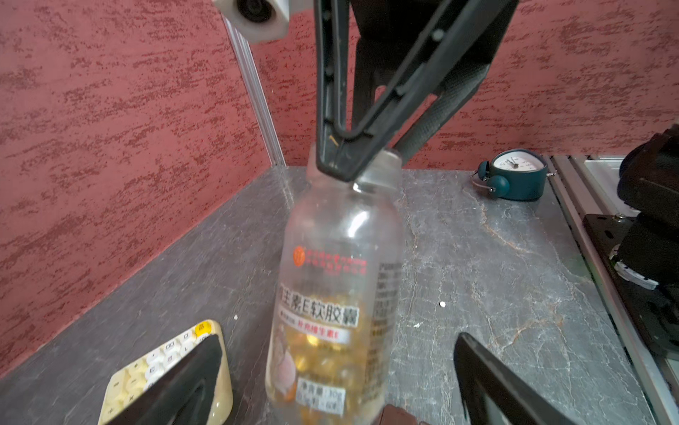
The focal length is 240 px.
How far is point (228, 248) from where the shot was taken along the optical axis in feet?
1.566

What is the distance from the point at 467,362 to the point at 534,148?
61.1cm

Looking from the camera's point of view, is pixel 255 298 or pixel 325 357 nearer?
pixel 325 357

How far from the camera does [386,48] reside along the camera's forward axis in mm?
127

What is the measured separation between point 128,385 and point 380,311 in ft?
1.125

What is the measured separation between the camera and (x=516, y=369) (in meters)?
0.233

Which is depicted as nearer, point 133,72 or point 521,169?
point 521,169

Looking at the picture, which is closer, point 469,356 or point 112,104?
point 469,356

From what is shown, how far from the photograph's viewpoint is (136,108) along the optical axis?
0.467 meters

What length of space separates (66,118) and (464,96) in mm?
572

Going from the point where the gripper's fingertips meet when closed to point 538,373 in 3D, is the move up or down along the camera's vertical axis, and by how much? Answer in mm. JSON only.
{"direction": "down", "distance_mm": 94}

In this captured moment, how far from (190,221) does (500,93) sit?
748 mm

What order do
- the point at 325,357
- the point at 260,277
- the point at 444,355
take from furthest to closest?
the point at 260,277
the point at 444,355
the point at 325,357

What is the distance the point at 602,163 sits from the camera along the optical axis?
1.500ft

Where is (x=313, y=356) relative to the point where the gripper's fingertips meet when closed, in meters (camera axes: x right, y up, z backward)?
(-0.007, 0.006, 0.015)

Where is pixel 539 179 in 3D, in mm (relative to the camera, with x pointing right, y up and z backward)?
(337, 49, -396)

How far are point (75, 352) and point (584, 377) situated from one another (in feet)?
2.037

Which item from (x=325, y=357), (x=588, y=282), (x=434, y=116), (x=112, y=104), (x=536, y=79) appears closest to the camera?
(x=325, y=357)

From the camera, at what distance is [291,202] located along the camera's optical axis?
0.572 metres

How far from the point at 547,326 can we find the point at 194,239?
60.2 centimetres

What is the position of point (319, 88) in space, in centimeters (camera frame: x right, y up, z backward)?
(-0.6, 3.9, -8.1)

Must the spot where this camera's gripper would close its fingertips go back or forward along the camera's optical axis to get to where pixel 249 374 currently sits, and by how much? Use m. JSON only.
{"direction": "forward", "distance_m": 0.182}

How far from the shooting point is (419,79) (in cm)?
7.0

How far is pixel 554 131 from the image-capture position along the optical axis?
495mm

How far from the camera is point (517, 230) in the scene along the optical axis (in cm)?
37.3

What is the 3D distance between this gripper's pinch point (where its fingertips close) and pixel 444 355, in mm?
218

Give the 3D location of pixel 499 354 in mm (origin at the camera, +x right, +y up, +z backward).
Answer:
(168, -138, -246)
